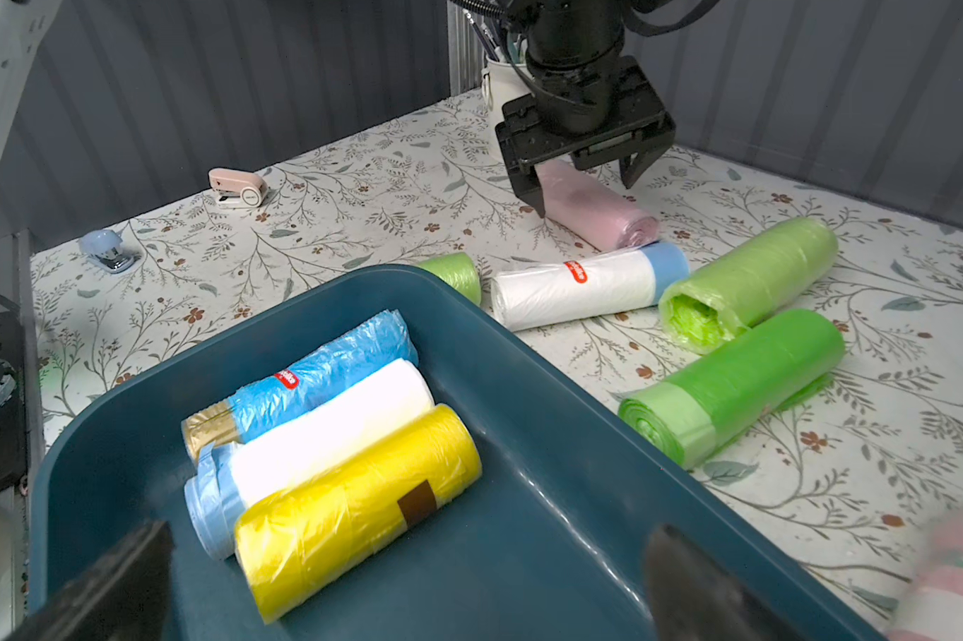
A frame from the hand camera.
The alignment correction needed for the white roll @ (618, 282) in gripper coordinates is 155 mm right and 74 mm down.
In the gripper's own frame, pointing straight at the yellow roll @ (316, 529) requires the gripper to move down.
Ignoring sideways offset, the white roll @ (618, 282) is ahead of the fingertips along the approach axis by 263 mm.
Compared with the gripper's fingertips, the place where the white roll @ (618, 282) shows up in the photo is higher.
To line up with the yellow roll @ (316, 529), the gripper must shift left.
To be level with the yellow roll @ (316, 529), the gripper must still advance 94 mm.
